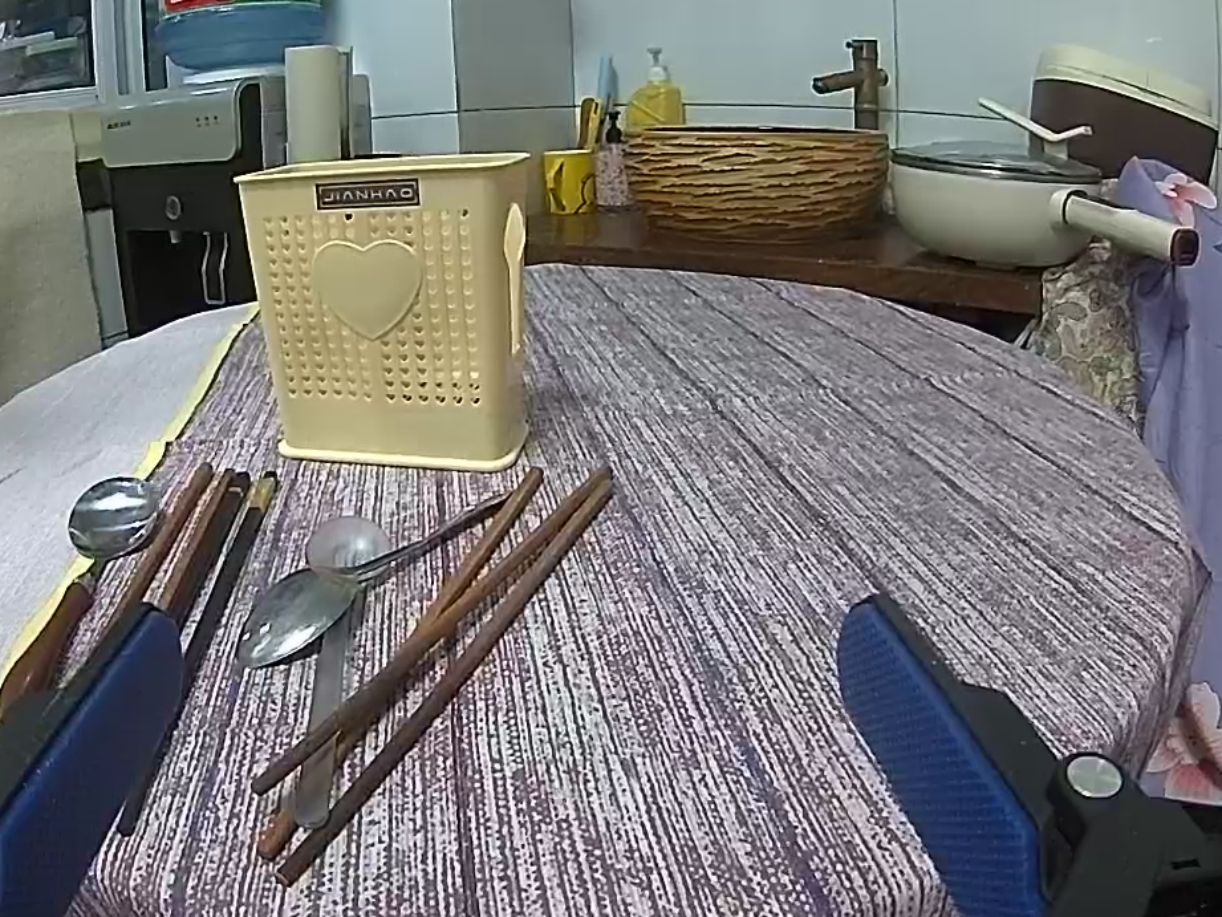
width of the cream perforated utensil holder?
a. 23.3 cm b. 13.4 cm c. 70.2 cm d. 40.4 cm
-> b
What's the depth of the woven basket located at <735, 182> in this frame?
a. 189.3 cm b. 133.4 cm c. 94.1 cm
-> c
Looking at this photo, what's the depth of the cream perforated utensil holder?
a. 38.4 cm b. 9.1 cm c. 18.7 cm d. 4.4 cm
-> a
